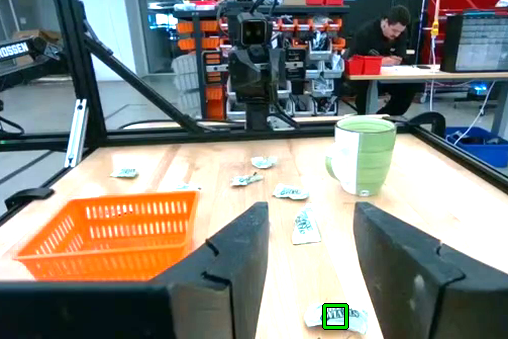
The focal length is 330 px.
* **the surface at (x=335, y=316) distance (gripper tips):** 204 millimeters
